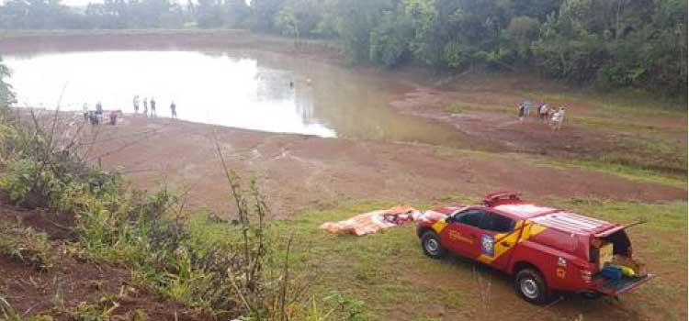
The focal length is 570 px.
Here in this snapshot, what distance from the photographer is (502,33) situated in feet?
137

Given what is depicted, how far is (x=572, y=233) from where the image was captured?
8.47 metres

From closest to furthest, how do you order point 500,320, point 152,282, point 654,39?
point 152,282
point 500,320
point 654,39

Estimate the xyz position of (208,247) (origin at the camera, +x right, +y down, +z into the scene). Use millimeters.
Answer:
(-1681, 1070, 7027)

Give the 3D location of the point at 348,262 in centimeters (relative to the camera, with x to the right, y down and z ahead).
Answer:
(8, 188, 1049)

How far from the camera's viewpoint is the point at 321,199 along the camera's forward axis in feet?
53.6

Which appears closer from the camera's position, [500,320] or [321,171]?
[500,320]

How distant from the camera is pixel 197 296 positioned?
555 cm

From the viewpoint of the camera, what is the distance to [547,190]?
56.2ft

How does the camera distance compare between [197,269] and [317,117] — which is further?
[317,117]

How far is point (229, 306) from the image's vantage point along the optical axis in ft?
18.1

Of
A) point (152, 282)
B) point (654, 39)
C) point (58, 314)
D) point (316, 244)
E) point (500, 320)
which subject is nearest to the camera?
point (58, 314)

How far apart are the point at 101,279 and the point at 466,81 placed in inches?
1590

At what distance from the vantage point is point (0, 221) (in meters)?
6.19

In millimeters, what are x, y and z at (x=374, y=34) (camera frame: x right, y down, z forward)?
(2638, -11162, 50406)

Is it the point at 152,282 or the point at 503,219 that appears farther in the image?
the point at 503,219

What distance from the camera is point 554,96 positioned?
3556cm

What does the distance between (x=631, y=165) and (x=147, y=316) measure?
1954cm

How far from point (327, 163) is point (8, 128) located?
12.0 meters

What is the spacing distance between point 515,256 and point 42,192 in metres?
6.98

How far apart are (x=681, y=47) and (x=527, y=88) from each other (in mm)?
10223

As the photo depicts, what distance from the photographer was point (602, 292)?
823 cm

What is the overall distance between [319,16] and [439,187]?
6052cm
